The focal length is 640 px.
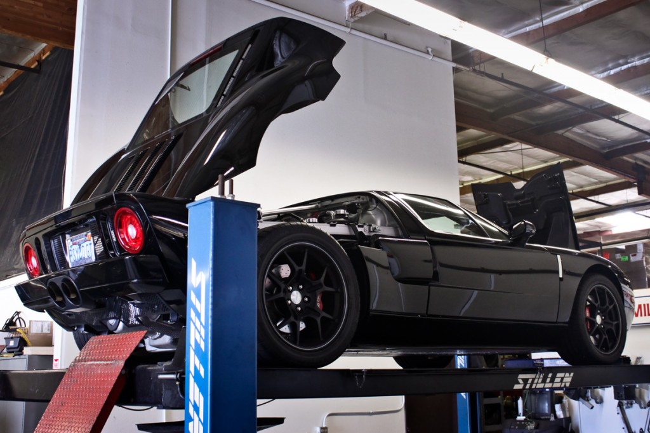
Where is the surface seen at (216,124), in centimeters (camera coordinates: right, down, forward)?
(-42, -36, 250)

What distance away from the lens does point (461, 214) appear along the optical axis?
3527 millimetres

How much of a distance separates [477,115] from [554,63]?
13.0 feet

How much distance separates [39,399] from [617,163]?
38.3ft

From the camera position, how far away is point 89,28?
210 inches

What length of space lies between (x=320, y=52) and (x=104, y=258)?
1199 mm

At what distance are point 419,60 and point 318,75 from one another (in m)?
5.38

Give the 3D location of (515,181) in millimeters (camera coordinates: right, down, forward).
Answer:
(3996, -725, 13461)

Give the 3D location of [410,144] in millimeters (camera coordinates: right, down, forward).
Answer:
(977, -825, 7355)

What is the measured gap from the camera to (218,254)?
171 centimetres

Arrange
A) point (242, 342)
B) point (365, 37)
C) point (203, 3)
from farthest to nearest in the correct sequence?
point (365, 37) → point (203, 3) → point (242, 342)

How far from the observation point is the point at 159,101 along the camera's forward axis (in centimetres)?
315

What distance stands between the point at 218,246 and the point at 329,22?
5.71m

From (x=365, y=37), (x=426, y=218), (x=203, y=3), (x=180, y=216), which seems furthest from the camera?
(x=365, y=37)

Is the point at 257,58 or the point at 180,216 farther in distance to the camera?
the point at 257,58

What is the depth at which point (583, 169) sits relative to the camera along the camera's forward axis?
13.0 m

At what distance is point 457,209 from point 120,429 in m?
3.01

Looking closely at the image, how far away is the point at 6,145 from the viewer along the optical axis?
307 inches

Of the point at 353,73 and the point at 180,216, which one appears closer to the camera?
the point at 180,216

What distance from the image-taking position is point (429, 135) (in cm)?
756

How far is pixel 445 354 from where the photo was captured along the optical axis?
387 centimetres

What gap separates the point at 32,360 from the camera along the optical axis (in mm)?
4855
